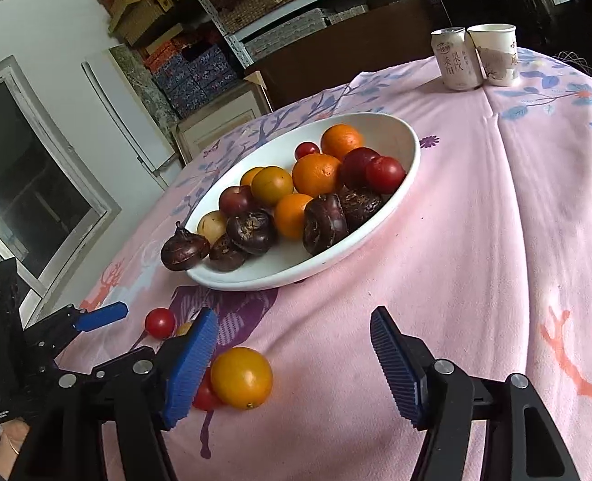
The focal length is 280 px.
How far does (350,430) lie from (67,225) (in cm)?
154.0

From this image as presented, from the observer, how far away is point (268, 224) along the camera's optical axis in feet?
0.753

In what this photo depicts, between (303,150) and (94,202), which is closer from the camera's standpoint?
(303,150)

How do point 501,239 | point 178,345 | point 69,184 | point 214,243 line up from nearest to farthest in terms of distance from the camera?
point 178,345 < point 501,239 < point 214,243 < point 69,184

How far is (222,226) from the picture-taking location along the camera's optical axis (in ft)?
0.867

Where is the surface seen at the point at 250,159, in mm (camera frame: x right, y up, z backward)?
(-60, 108, -361)

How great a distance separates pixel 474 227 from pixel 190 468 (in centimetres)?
24.7

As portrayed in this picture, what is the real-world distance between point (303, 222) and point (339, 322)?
0.260 ft

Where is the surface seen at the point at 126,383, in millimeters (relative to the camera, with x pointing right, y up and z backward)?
(-48, -41, -61)

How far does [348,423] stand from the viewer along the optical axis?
11.8 cm

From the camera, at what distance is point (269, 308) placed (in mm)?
203

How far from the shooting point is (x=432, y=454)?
0.042 m

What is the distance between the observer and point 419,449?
8.9 cm

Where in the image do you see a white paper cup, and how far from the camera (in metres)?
(496, 52), 0.227 metres

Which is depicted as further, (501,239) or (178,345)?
(501,239)

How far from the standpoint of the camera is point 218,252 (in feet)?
0.776

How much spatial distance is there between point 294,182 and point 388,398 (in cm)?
17.9

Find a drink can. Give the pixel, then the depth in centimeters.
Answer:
(454, 59), 27.3 centimeters

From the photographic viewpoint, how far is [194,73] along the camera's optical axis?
4.157ft
